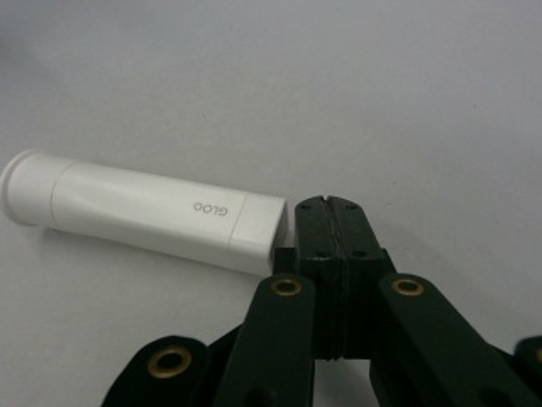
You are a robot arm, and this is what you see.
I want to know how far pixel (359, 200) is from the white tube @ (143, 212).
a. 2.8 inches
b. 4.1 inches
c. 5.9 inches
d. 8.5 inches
a.
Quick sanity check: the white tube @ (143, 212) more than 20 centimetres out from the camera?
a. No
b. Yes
a.
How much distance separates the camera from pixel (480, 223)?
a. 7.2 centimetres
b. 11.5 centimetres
b.
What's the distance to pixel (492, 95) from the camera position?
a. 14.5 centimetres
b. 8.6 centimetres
a.
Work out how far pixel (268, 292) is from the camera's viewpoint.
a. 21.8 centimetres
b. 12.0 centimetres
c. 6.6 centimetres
c.
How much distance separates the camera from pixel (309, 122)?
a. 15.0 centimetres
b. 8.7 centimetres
a.
